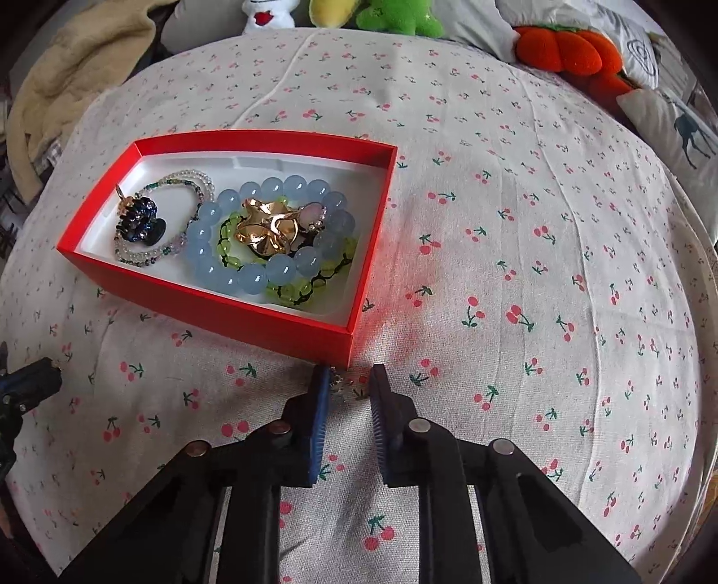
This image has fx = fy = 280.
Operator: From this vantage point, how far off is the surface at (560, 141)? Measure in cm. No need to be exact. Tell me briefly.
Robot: Maybe 21 cm.
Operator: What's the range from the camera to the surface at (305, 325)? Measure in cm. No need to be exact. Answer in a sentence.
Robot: The depth is 8 cm.
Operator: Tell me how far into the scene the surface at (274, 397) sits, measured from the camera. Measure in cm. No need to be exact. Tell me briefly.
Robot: About 12 cm from the camera.
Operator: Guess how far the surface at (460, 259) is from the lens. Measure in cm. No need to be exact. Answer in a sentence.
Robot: I'd estimate 14 cm.
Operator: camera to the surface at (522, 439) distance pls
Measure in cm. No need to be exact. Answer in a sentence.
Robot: It's roughly 10 cm from the lens.
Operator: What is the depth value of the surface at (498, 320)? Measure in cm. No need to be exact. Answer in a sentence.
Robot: It's about 13 cm away.
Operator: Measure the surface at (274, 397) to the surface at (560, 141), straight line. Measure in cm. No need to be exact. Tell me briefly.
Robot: Around 37 cm.
